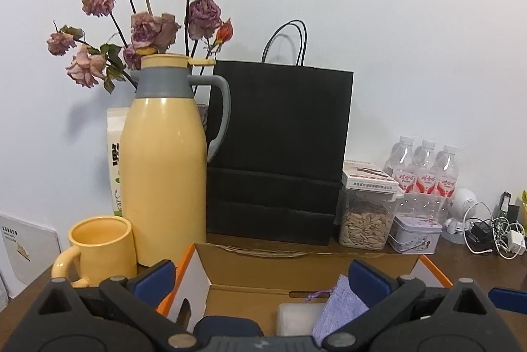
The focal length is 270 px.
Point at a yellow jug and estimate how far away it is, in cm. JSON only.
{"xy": [164, 157], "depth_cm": 34.4}
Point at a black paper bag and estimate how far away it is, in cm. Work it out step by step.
Pixel: (275, 169)
Endpoints: (266, 239), (284, 65)
Size in the image = sqrt((284 - 266)**2 + (239 - 65)**2) = 175 px
Actual size ~ 32.5 cm
Distance from the camera = focal length * actual size / size in the image = 270 * 32.5 / 175 = 50.1 cm
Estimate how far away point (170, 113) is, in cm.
34.2
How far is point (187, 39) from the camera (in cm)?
37.7
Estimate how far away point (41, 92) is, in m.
0.572
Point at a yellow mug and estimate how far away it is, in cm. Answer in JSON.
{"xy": [101, 249], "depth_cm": 29.4}
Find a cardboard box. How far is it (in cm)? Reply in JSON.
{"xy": [217, 279], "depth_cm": 35.3}
